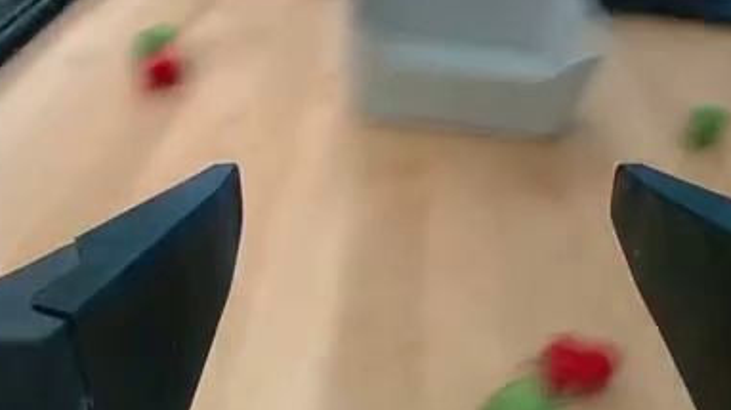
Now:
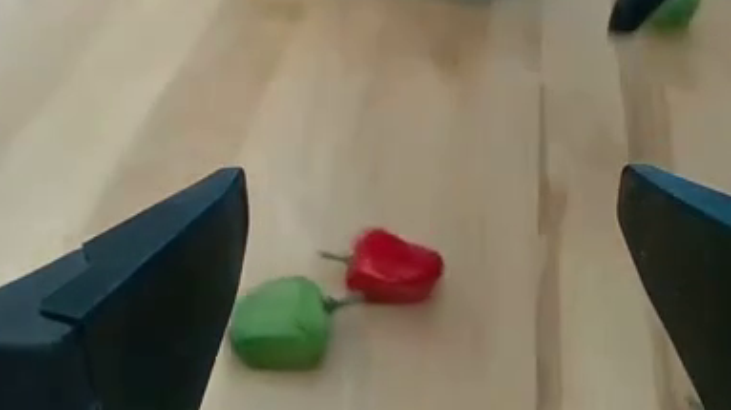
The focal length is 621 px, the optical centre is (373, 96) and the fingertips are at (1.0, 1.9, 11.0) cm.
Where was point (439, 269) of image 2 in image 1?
[619, 358]
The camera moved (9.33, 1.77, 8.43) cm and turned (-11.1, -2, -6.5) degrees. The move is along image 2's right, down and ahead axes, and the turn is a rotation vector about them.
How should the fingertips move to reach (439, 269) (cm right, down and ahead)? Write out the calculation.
Match in image 1: (619, 358)
Lens distortion: small
Corrected for the turn = (619, 358) rotated by (11.1, 2, 6.5) degrees = (605, 253)
Shift in x = 605 − 439 = 166 px
Pixels from centre = 605 − 373 = 232 px
Depth = (focal length × move right − pixels from centre × move ahead) ÷ shift = (621 × 9.33 − 232 × 8.43) ÷ 166 = (5793.93 − 1955.76) ÷ 166 = 3838.17 ÷ 166 = 23.1 cm
Right of the camera = (x − centre x) × depth ÷ focal length = (439 − 373) × 23.1 ÷ 621 = 2.5 cm
Down from the camera = (y − centre y) × depth ÷ focal length = (269 − 96) × 23.1 ÷ 621 = 6.4 cm
From the fingertips = (right, down, depth) − fingertips = (2.5, 6.4, 23.1) − (1.0, 1.9, 11.0) = (1.5, 4.5, 12.1) cm
Is that point where the fingertips would close? no
